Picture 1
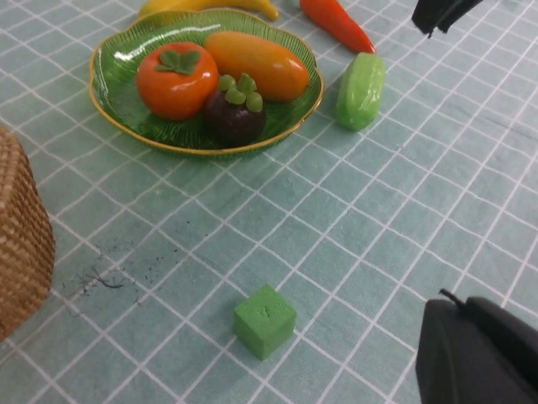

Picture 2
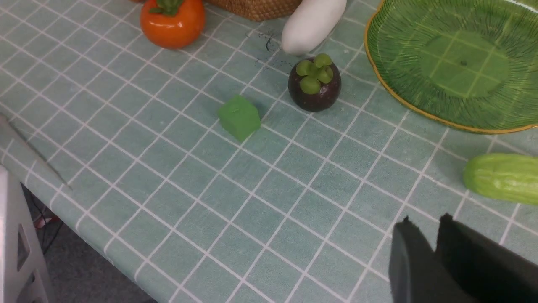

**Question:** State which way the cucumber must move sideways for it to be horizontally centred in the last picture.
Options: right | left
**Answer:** left

